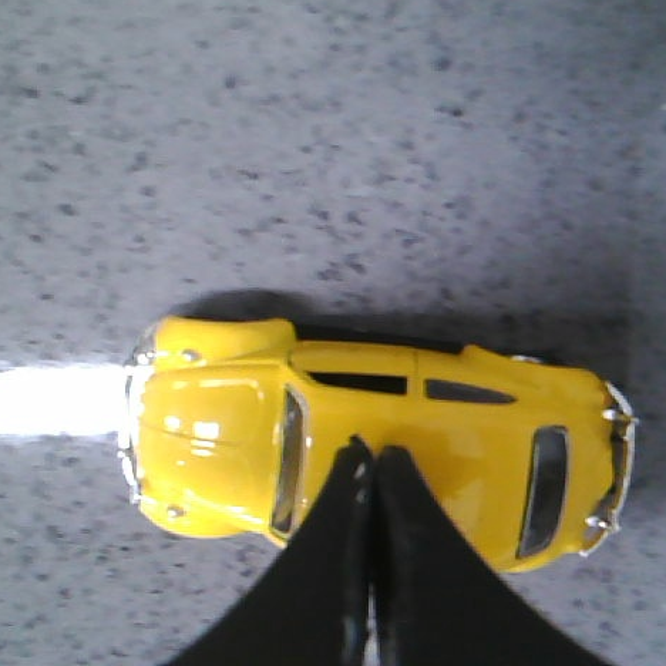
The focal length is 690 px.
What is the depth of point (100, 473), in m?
0.170
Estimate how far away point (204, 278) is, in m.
0.165
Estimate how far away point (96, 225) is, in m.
0.164
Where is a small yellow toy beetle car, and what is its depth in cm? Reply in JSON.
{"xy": [245, 409], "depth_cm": 13.4}
